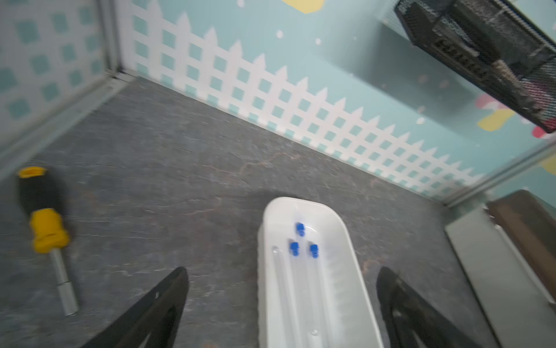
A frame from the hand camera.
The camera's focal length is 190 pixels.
Please state the horizontal and vertical adjustment that aligns the gripper's axis with the tubes near (301, 286).
right: 34 mm, then down: 217 mm

How far forward along the gripper's pointing direction does the tubes near (301, 286) sit relative to the gripper's fingertips?
142 mm

